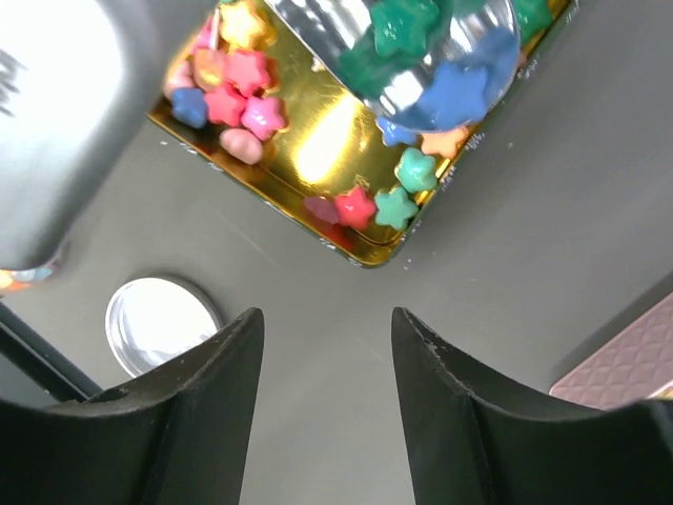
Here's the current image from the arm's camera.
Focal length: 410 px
Nearer to the end effector: the shiny metal scoop at (473, 36) or the round silver lid at (158, 316)? Answer: shiny metal scoop
For this image, determine the depth of the gold tin at (330, 149). (in inches) Answer: 9.1
